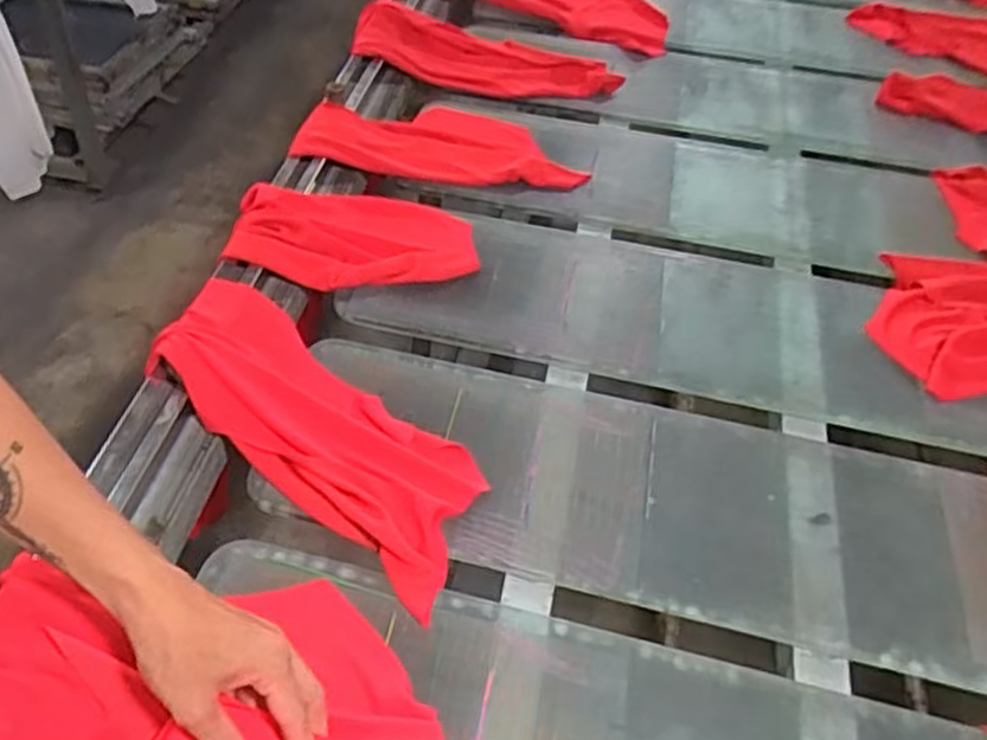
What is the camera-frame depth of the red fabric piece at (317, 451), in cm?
74.3
